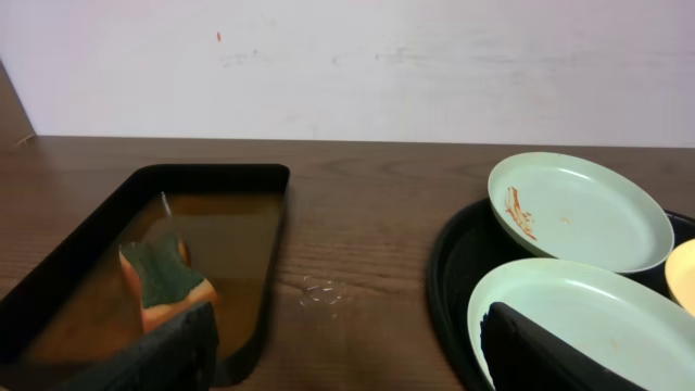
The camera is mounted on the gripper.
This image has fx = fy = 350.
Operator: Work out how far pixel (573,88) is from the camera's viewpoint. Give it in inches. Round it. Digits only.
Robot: 22
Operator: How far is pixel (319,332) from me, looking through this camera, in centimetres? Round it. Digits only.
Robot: 28
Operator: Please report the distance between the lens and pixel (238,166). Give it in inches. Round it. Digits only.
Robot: 17
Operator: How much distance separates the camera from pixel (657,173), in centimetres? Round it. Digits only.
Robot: 53
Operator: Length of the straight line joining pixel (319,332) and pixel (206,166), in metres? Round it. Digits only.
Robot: 0.26
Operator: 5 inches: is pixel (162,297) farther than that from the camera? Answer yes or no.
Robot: Yes
